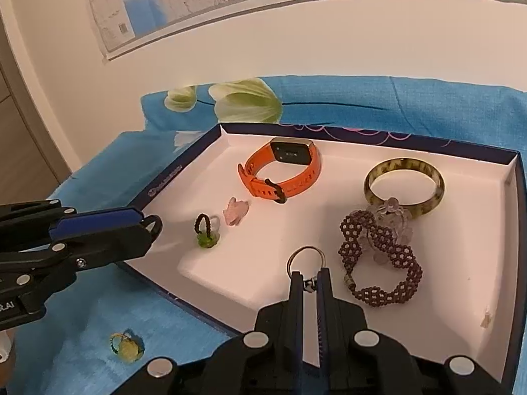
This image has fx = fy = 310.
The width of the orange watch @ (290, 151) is 0.068m.
